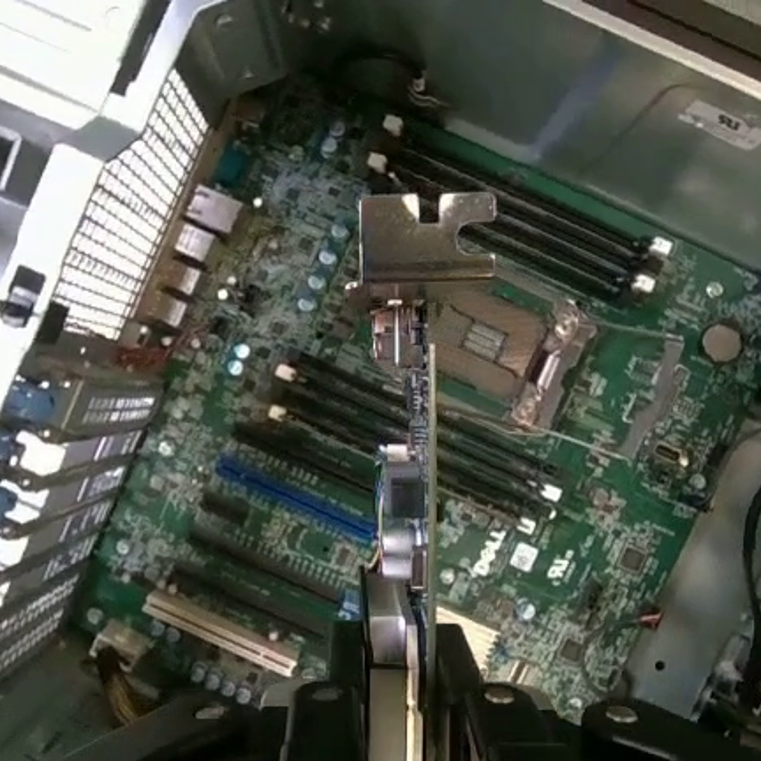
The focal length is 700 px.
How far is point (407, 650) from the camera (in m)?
0.13
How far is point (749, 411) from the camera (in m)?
0.36
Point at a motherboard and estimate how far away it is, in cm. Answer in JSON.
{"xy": [601, 370], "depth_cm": 35.9}
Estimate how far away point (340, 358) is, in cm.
36.4
